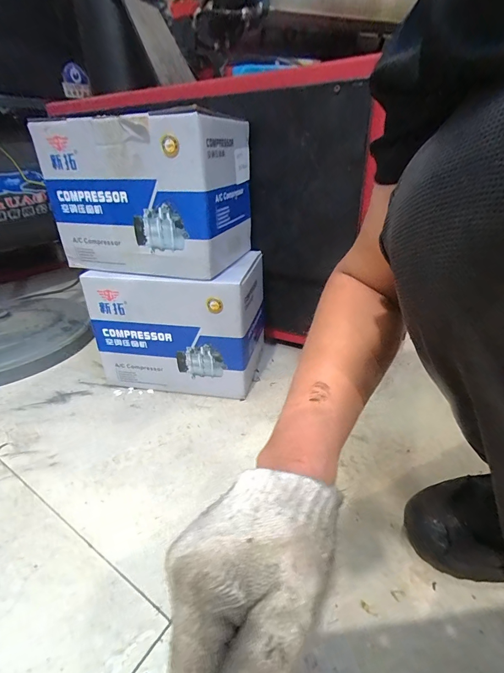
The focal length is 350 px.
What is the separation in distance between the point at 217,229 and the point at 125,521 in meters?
0.41

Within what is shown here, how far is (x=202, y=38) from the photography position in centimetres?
63.6

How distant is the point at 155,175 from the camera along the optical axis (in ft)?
1.55

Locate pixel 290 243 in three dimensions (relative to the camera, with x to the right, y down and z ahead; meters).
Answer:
(0.070, -0.167, 0.619)

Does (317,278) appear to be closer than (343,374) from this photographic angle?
No

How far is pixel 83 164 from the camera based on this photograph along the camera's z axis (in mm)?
497

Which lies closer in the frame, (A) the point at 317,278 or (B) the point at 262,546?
(B) the point at 262,546

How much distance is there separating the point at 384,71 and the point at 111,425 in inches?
22.14

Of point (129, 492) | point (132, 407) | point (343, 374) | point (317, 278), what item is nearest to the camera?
point (343, 374)

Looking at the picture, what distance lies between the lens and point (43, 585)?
1.164 feet

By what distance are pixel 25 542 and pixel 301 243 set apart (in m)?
0.58

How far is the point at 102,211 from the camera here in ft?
1.74

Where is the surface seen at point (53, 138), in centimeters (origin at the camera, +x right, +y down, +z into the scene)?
(-28.2, -28.1, 49.0)

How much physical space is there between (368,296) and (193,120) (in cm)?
31.2

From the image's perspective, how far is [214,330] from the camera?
1.841ft

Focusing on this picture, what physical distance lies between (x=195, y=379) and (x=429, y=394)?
1.394 feet

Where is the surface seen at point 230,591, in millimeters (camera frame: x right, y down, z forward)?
(-10, 117, 159)

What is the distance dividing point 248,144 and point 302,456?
1.793 ft

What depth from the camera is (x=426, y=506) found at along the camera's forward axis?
0.38 meters

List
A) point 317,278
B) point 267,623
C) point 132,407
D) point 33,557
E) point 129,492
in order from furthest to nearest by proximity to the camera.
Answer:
point 317,278 → point 132,407 → point 129,492 → point 33,557 → point 267,623

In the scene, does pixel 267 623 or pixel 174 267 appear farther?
pixel 174 267

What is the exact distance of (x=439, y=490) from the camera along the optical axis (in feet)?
1.32

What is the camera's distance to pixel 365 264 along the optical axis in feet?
1.07
